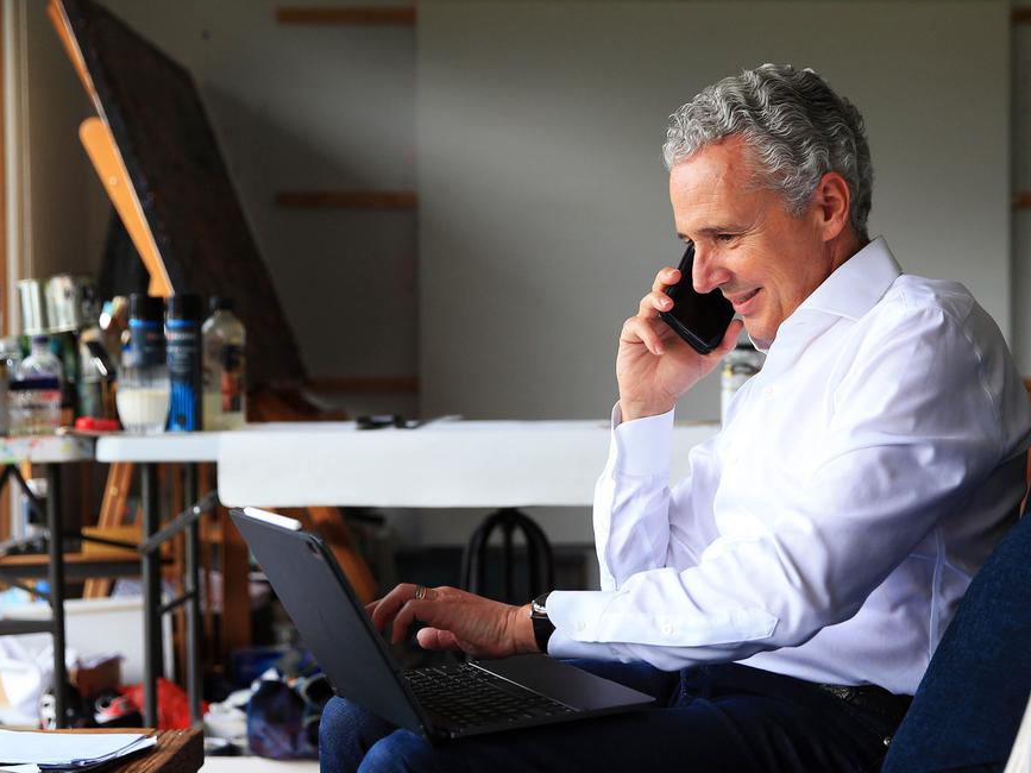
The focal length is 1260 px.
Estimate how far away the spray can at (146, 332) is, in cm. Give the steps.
Edges: (143, 293), (143, 370)
Real size ≈ 16.5 cm
Apparent size = 370 - 293 = 77 px
Distance from the camera = focal length × real size / apparent size = 1260 × 16.5 / 77 = 270.0 cm
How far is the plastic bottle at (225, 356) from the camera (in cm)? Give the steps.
Edges: (224, 299), (223, 430)
Real size ≈ 29.6 cm
Apparent size = √((224 - 223)² + (430 - 299)²) = 131 px
Distance from the camera = focal length × real size / apparent size = 1260 × 29.6 / 131 = 284.7 cm
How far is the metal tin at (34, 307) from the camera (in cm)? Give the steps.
Edges: (30, 278), (35, 336)
Real size ≈ 13.3 cm
Apparent size = √((35 - 30)² + (336 - 278)²) = 58 px
Distance from the camera = focal length × real size / apparent size = 1260 × 13.3 / 58 = 288.9 cm
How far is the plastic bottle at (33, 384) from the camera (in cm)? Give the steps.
Edges: (36, 334), (36, 434)
Real size ≈ 21.5 cm
Apparent size = 434 - 334 = 100 px
Distance from the camera = focal length × real size / apparent size = 1260 × 21.5 / 100 = 270.9 cm
